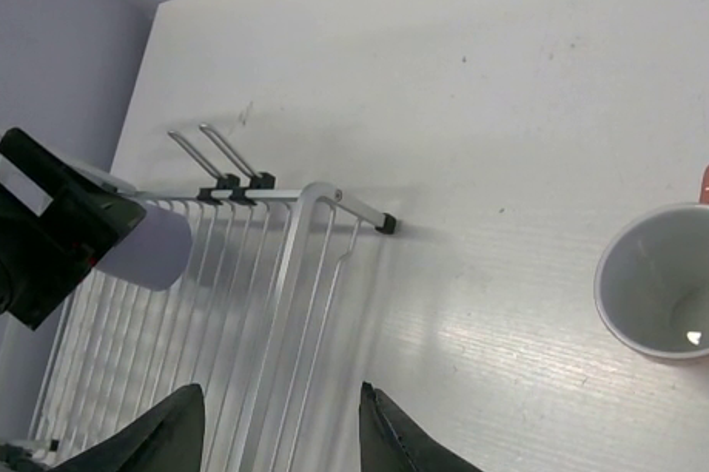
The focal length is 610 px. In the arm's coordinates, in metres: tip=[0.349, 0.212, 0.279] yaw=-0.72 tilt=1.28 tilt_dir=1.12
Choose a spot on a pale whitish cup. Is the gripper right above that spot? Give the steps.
Pale whitish cup: at (686, 278)
Going straight down, the gripper lands at: (607, 466)
Gap right in the picture ≈ 0.060 m
Gap up in the picture ≈ 0.088 m
Picture right, in the arm's axes = (cos(yaw), sin(yaw)) = (cos(-0.72), sin(-0.72)) = (0.752, -0.659)
Picture up, in the arm's axes = (-sin(yaw), cos(yaw)) = (0.659, 0.752)
Move = gap right · picture right + gap up · picture up = 0.060 · (0.752, -0.659) + 0.088 · (0.659, 0.752) = (0.103, 0.027) m
Goal = tip + move = (0.349, 0.212) + (0.103, 0.027) = (0.452, 0.239) m
Distance to move = √(0.103² + 0.027²) = 0.106 m
Lined up (within 0.02 m)? 0.106 ≥ 0.02, so no
